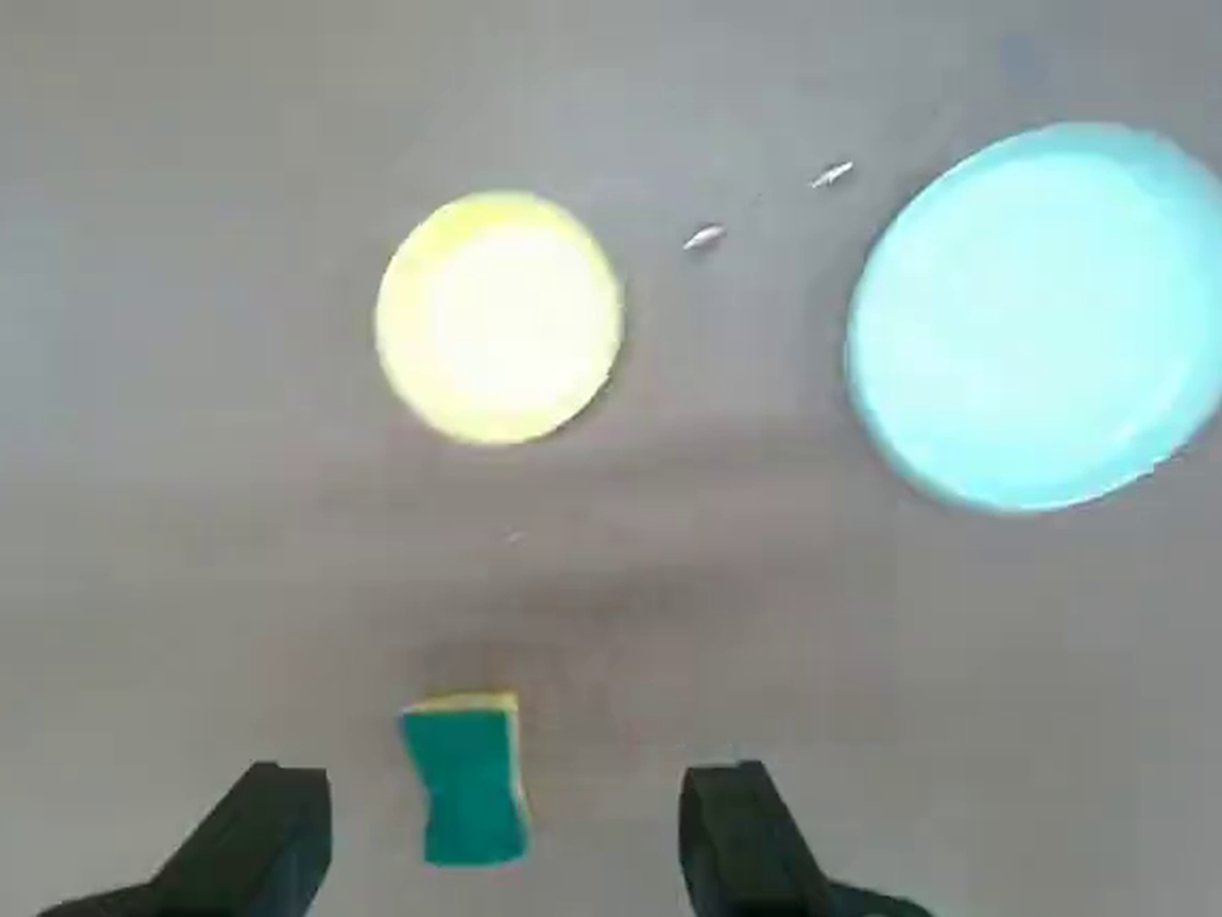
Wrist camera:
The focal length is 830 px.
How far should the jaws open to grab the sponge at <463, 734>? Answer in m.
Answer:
Around 0.058 m across.
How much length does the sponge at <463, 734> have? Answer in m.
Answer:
I'd say 0.105 m.
